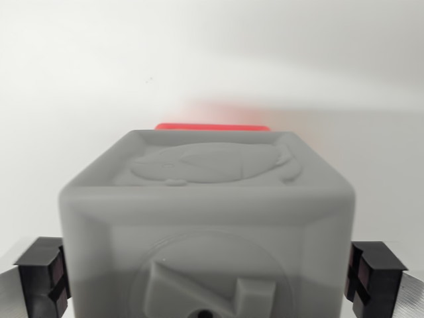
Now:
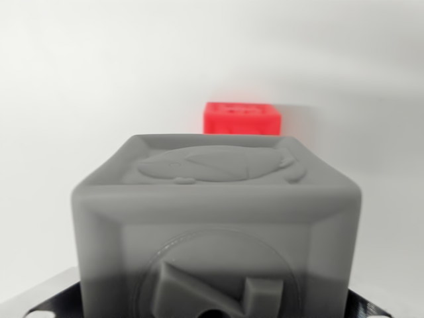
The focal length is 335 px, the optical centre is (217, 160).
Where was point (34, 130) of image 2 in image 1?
out of view
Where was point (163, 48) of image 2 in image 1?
[72, 29]
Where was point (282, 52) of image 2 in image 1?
[286, 33]
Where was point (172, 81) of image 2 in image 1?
[93, 88]
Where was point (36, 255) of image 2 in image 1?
out of view
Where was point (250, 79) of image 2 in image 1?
[230, 83]
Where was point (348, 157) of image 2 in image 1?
[399, 211]
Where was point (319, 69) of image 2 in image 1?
[352, 64]
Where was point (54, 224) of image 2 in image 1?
out of view
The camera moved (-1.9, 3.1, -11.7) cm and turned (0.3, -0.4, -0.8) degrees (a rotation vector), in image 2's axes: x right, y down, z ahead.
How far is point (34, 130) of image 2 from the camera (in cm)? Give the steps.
Same point in image 1: out of view, so can't triangulate
Depth by eye ≈ 28.5 cm
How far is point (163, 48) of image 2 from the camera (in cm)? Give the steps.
Same point in image 1: (72, 29)
Lens distortion: small
Corrected for the turn = (72, 29) rotated by (-0.3, 0.4, 0.8) degrees = (77, 29)
Disparity in x = 77 − 163 = -86 px
Pixels from centre = 77 − 217 = -140 px
Depth = (focal length × move right − pixels from centre × move ahead) ÷ disparity = (335 × (-1.9) − (-140) × (-11.7)) ÷ (-86) = (-636.5 − 1638) ÷ (-86) = -2274.5 ÷ (-86) = 26.4 cm
